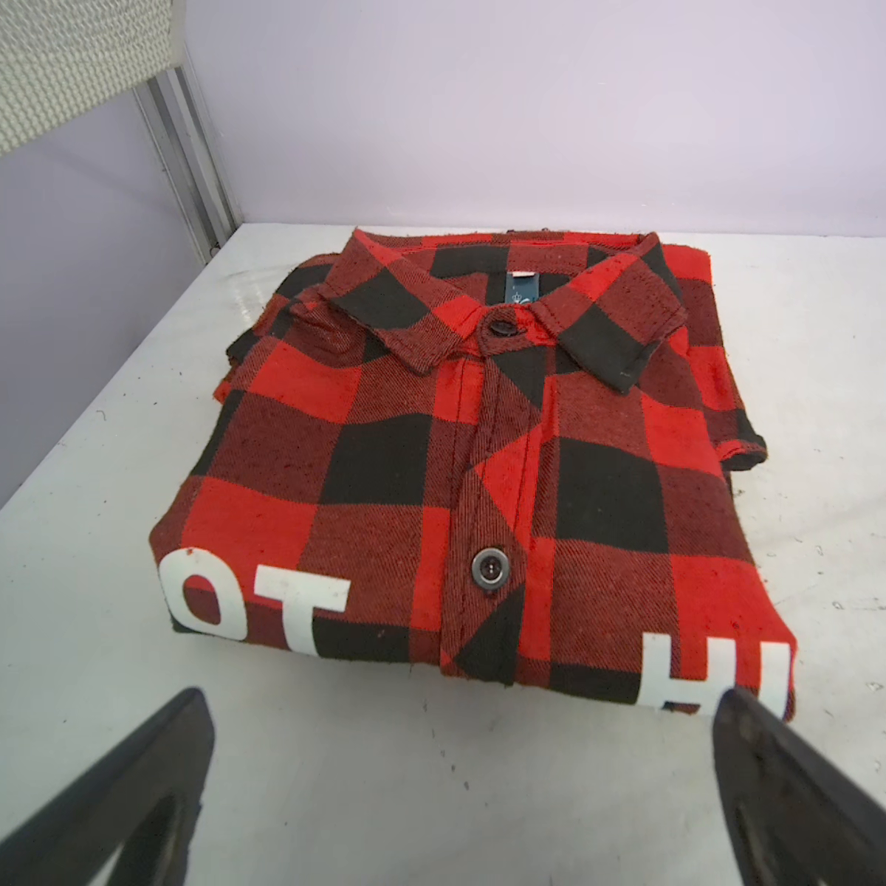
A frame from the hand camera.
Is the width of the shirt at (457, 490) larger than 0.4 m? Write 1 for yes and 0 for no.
0
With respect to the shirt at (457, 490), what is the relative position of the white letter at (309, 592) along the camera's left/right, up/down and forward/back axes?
0.046 m to the left, then 0.028 m down, then 0.012 m back
